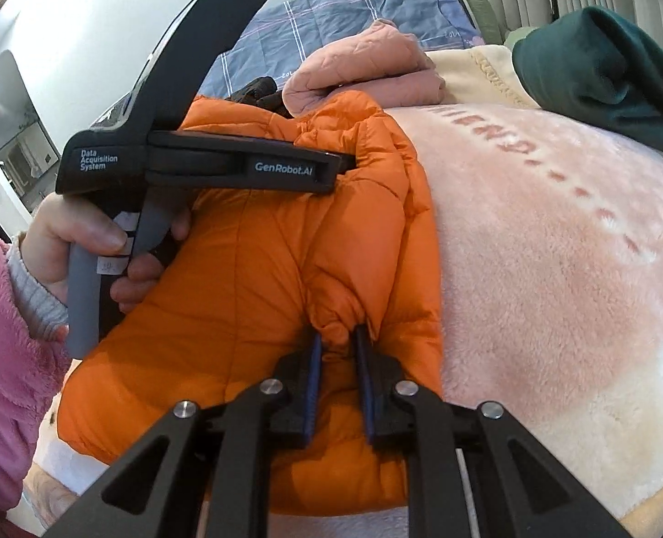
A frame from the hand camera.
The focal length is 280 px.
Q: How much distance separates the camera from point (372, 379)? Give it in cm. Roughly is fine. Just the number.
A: 9
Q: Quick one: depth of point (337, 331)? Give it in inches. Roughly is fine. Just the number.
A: 4
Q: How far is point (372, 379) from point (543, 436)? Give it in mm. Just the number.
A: 74
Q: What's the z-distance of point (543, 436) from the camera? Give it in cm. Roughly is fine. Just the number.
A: 7
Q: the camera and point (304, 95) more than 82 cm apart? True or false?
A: false
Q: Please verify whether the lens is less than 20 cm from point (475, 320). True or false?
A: true
